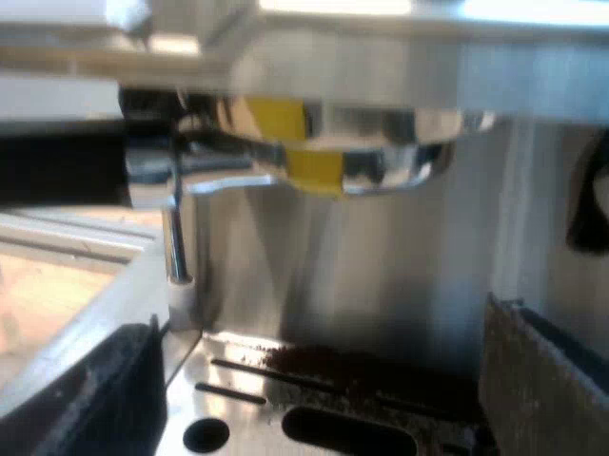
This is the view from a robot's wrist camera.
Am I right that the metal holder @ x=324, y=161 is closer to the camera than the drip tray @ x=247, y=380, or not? Yes
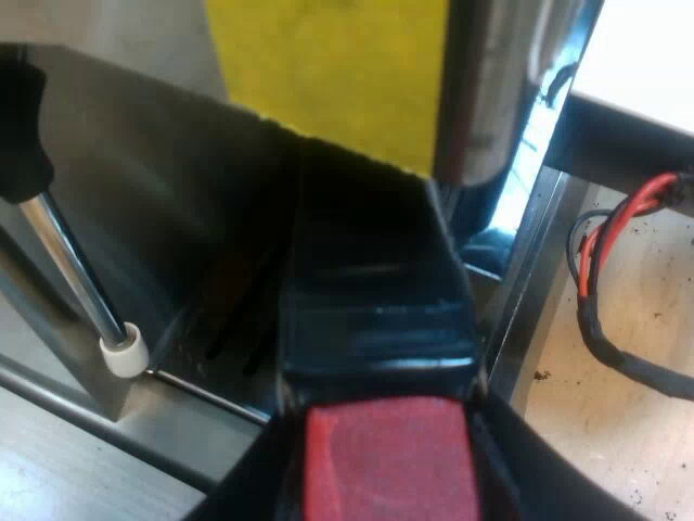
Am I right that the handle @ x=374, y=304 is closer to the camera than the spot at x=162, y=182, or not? Yes
